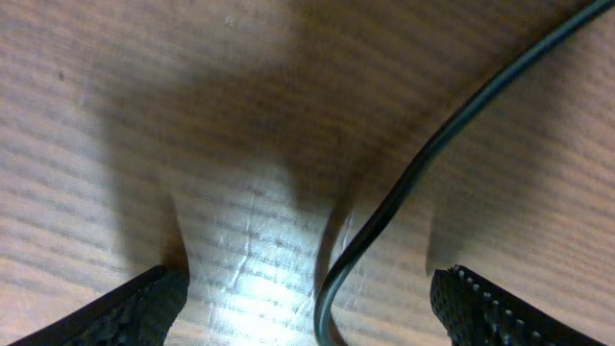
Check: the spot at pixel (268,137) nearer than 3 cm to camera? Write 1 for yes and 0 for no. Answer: 0
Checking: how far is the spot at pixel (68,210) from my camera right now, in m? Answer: 0.08
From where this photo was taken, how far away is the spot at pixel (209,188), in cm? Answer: 9
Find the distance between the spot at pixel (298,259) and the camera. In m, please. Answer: 0.10
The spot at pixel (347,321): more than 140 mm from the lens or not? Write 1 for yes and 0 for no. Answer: 0
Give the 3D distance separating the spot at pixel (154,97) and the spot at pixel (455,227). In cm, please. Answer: 9
